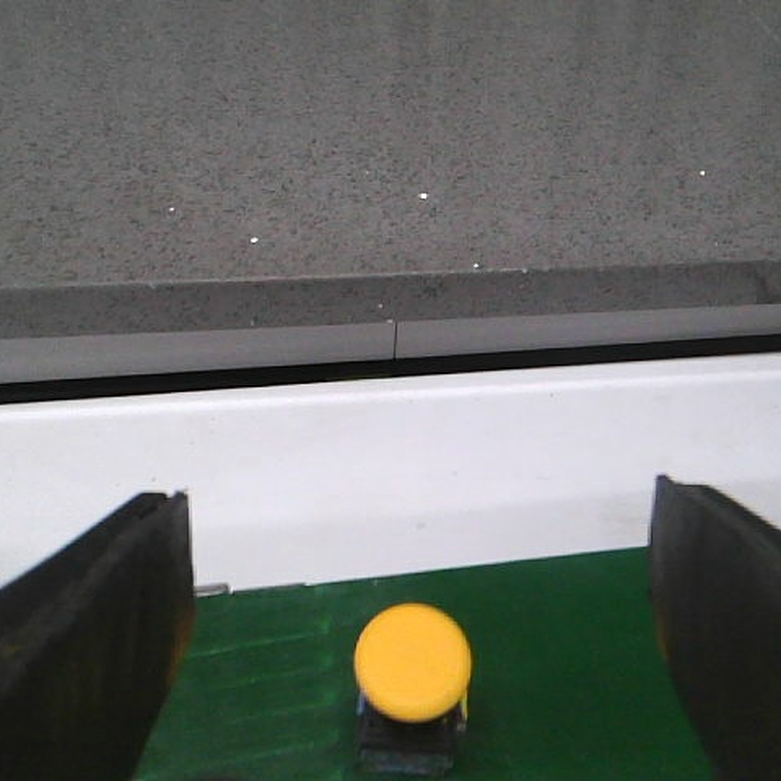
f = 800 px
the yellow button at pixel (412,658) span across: 4 centimetres
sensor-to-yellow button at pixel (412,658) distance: 27 centimetres
